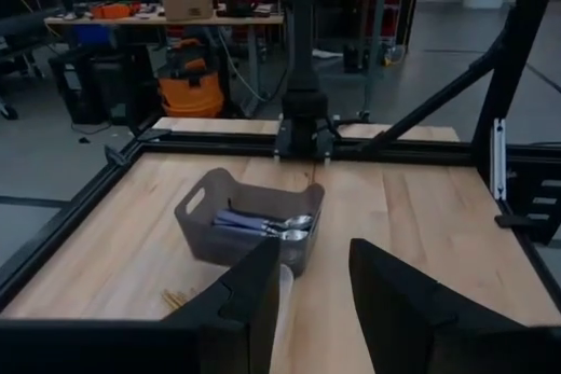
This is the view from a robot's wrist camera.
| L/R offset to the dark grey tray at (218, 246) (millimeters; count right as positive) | -110 |
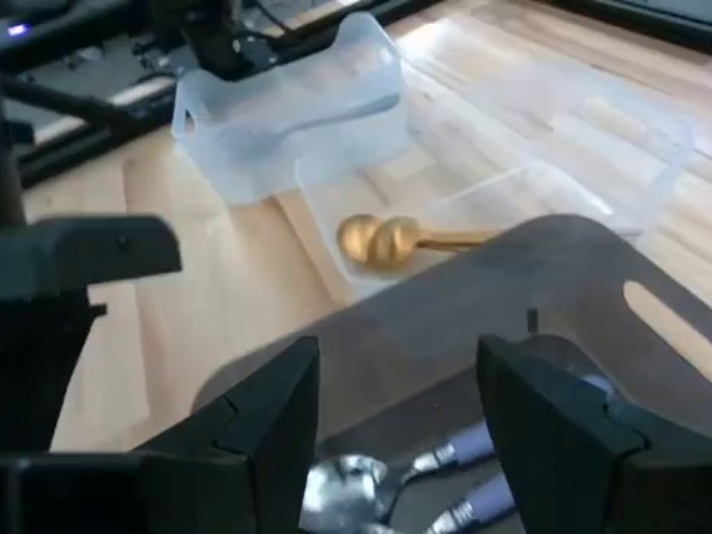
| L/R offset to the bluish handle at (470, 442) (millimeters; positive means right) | 43 |
